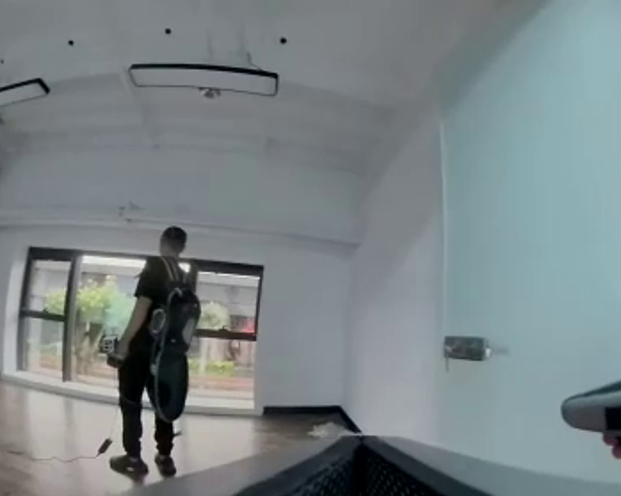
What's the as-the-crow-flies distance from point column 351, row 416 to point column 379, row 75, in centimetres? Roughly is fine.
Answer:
354 cm
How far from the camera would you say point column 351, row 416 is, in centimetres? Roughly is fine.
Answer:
257 cm
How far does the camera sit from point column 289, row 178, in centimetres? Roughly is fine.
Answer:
349 cm
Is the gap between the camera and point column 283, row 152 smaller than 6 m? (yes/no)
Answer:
Yes
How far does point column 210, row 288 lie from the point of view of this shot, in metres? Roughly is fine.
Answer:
3.39 m
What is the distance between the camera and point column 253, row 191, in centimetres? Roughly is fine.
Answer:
341 cm
